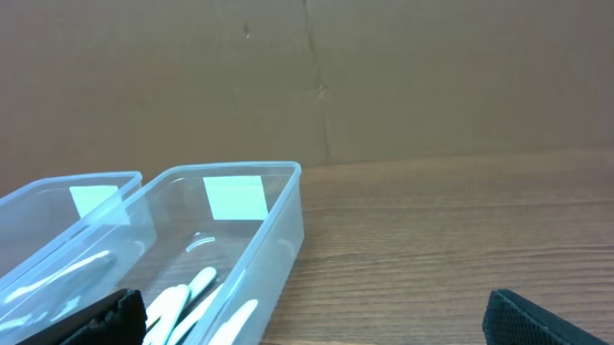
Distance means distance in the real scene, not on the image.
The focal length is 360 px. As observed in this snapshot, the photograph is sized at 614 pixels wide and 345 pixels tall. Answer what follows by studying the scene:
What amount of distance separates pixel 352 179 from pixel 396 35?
0.23m

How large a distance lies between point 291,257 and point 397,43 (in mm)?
352

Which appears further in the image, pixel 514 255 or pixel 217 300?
pixel 514 255

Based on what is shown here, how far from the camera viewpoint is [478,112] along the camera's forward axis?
55.8 centimetres

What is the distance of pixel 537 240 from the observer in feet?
1.23

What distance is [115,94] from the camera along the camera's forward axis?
65.6 centimetres

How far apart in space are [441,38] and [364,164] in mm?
230

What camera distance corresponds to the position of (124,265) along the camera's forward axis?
41.4 cm

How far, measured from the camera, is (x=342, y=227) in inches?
18.16

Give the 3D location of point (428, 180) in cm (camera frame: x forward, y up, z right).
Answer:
(53.4, -1.3, 18.2)

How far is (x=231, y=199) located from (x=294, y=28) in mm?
282

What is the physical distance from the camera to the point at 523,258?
35.6 centimetres

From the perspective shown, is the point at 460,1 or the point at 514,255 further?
the point at 460,1

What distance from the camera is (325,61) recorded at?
0.57m

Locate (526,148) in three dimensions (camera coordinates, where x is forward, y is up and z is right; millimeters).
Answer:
(569, 38, 351)

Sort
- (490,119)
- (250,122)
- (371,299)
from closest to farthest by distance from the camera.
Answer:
(371,299)
(490,119)
(250,122)

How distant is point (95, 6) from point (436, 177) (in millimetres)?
610

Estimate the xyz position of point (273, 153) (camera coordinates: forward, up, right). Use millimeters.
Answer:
(654, 35, -60)

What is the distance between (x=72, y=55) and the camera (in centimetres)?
63.6

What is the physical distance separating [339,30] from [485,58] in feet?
0.71

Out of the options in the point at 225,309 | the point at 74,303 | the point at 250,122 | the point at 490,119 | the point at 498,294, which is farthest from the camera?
the point at 250,122

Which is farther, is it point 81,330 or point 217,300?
point 217,300

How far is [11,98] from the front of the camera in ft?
2.30
